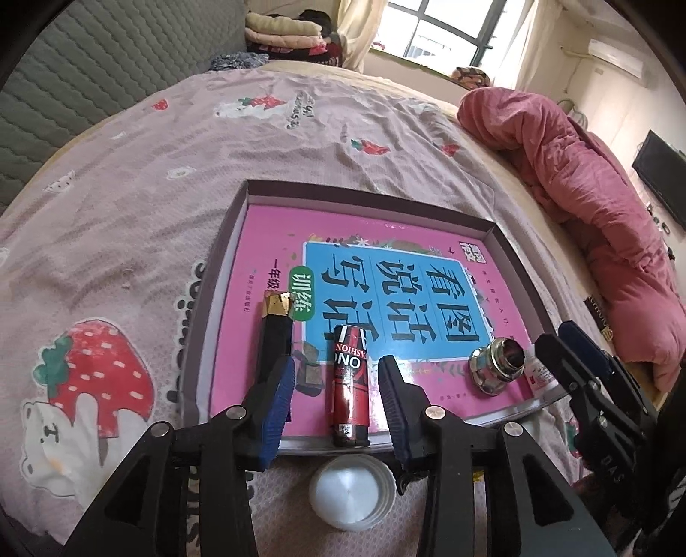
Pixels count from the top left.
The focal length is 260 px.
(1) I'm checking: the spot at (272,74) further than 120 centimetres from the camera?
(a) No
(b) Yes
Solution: a
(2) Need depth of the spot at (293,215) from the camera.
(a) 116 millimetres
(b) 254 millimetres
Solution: b
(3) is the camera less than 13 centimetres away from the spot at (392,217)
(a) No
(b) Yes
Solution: a
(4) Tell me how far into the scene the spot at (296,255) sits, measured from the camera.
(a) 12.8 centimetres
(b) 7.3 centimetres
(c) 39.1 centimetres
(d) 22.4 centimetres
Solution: d
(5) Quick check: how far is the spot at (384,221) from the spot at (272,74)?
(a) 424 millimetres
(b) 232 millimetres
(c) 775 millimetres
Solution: c
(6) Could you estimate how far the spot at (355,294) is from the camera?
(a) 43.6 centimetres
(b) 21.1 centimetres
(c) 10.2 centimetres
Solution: b
